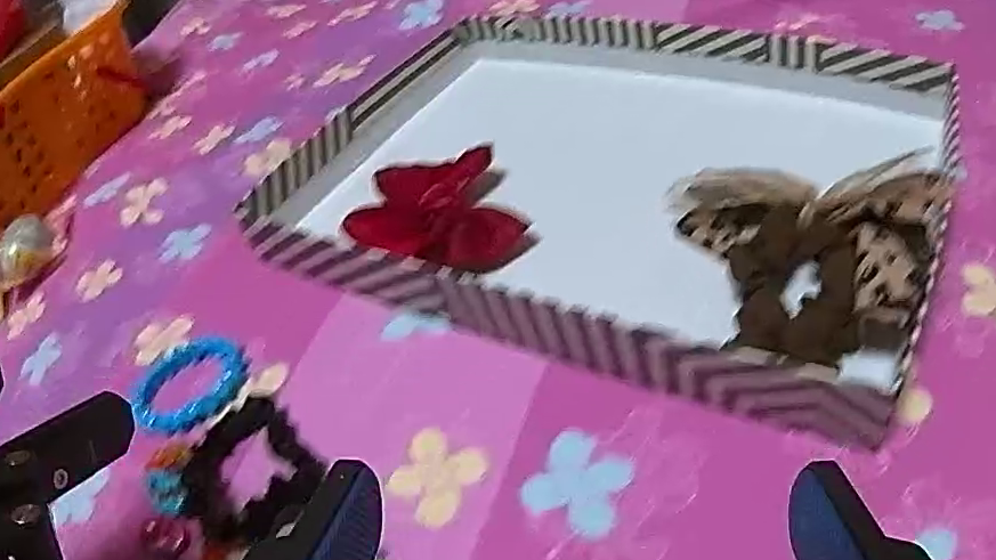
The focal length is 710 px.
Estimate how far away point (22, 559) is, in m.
0.098
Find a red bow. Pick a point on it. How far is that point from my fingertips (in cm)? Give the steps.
Where the fingertips would meet: pixel (580, 487), depth ≈ 12.9 cm
Red bow: pixel (431, 220), depth ≈ 31.9 cm
Forward = object depth − fingertip depth = 31.9 − 12.9 = 19.0 cm
Right of the fingertips ≈ -6.7 cm
Down from the fingertips ≈ -7.0 cm
Straight-line distance = √(forward² + right² + down²) = √(19.0² + (-6.7)² + (-7.0)²) = 21.3 cm
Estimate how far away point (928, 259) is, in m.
0.225
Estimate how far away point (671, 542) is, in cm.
21.7
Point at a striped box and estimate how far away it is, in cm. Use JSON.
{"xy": [799, 396], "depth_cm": 21.9}
